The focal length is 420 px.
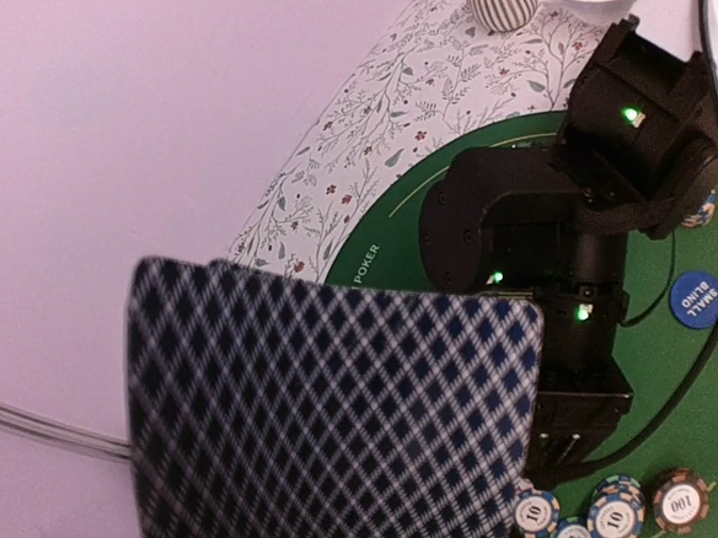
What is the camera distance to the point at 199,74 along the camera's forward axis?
52.1 cm

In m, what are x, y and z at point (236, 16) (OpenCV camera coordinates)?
(-0.181, -0.369, 0.521)

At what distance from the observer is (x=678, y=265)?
0.898 ft

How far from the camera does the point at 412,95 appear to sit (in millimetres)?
560

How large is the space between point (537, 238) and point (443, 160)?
1.037 feet

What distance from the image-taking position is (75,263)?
0.491 meters

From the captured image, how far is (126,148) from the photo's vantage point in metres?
0.492

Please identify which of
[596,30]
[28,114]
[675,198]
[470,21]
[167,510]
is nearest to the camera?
[167,510]

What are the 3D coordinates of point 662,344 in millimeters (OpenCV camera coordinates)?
(231, 59, 260)

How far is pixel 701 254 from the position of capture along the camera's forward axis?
264 millimetres

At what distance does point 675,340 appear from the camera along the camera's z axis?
254mm

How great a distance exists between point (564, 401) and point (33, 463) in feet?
2.149

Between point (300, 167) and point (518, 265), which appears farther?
point (300, 167)

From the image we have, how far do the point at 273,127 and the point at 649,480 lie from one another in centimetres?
65.2

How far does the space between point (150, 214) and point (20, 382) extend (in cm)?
33.1

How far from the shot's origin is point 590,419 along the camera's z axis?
7.81 inches

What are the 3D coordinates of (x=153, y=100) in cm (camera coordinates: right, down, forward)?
(-28.1, -22.9, 49.3)

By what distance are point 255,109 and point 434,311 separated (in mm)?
619

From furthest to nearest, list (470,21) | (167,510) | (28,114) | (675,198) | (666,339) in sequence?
1. (470,21)
2. (28,114)
3. (666,339)
4. (675,198)
5. (167,510)

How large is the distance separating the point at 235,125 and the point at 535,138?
1.390 ft

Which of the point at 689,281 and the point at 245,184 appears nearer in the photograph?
the point at 689,281

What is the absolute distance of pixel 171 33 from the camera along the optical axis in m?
0.473

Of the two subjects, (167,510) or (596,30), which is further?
(596,30)
